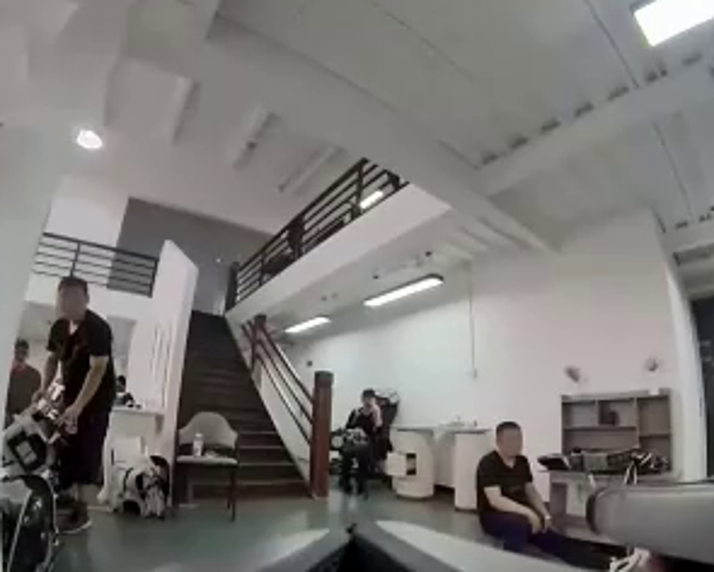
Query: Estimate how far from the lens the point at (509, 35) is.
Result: 1.51 m
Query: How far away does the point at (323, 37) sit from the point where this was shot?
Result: 1.61 m
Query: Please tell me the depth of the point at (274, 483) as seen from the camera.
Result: 2.91 m
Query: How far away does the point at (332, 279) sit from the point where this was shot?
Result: 4.03 m
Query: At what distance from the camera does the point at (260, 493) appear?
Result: 2.75 m
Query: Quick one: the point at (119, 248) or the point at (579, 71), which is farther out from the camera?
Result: the point at (119, 248)
